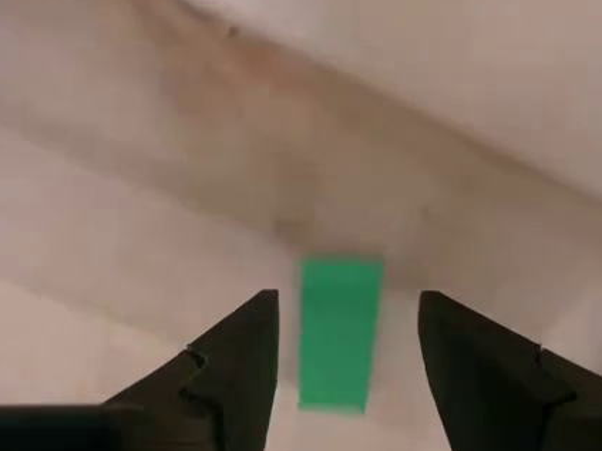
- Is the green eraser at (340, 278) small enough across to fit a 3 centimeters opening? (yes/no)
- yes
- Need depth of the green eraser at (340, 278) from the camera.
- about 0.114 meters
